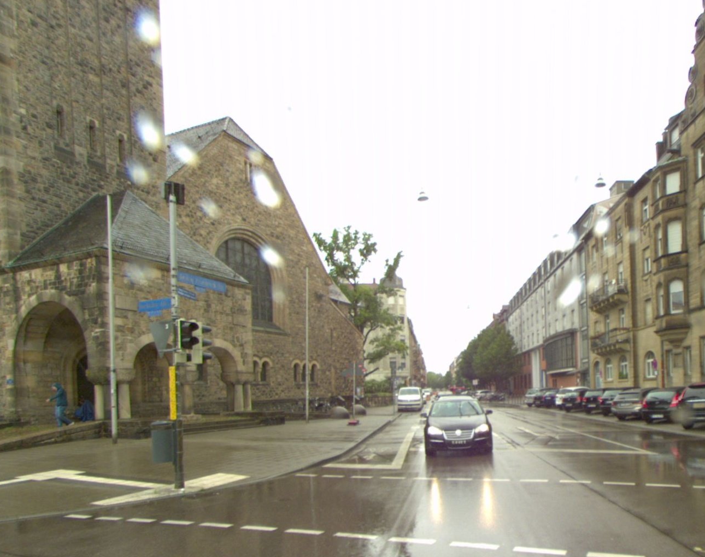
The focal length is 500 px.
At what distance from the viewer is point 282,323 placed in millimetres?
38644

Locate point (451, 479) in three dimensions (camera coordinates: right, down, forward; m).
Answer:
(1.93, 3.87, 9.06)

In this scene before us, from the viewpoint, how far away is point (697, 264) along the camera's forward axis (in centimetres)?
2555

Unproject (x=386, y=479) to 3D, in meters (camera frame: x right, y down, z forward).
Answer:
(0.69, 4.08, 9.75)

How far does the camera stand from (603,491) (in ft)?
22.3

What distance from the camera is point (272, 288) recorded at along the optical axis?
1532 inches

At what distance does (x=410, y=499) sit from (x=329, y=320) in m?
35.3

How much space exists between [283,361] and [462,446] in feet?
88.6

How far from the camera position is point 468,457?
38.4 feet

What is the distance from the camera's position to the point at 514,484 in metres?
8.04

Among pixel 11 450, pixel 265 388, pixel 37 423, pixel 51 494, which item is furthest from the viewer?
pixel 265 388

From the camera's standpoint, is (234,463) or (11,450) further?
(11,450)

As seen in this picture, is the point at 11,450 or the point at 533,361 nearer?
the point at 11,450

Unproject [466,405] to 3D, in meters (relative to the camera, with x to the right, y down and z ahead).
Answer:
(3.30, 3.55, 13.65)

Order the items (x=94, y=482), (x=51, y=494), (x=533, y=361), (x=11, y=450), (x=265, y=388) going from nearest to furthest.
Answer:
1. (x=51, y=494)
2. (x=94, y=482)
3. (x=11, y=450)
4. (x=265, y=388)
5. (x=533, y=361)

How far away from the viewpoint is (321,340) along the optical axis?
41.6 m

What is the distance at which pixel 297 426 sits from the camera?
23.7 metres

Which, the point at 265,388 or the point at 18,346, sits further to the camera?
the point at 265,388

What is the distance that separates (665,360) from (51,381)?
32.7 metres

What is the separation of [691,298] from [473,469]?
77.3 ft

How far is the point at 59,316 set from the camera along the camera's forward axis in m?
23.6

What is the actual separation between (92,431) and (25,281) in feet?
23.2

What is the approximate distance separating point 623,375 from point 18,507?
37007 millimetres
